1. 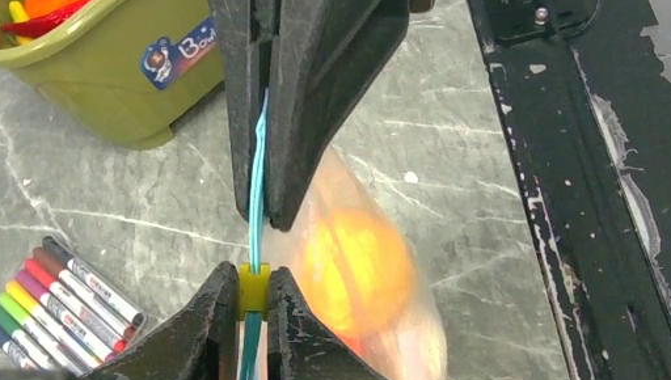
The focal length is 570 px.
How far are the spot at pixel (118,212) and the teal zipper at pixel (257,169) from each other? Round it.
40 centimetres.
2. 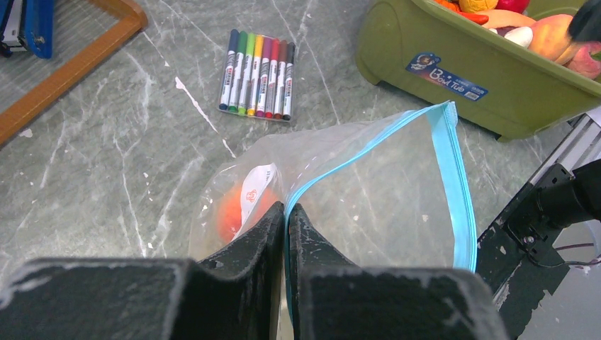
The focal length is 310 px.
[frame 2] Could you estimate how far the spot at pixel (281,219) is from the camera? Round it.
12 centimetres.
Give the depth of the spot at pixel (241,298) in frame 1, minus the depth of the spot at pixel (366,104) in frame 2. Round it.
-35 centimetres.
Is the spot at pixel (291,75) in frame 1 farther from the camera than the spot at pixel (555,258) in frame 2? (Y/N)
N.
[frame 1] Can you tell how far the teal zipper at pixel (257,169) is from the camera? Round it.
14 centimetres.
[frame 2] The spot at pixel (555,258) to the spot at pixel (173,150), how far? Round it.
57 centimetres.
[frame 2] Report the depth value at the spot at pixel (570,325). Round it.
42 centimetres.
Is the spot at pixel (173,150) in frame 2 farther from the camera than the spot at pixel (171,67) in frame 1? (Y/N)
N.
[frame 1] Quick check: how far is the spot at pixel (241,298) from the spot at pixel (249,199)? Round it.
3 centimetres.
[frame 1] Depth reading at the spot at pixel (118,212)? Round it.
50 centimetres.
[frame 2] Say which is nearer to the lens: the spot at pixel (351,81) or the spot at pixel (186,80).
The spot at pixel (186,80).
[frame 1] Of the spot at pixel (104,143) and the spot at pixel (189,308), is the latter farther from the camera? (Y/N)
N.
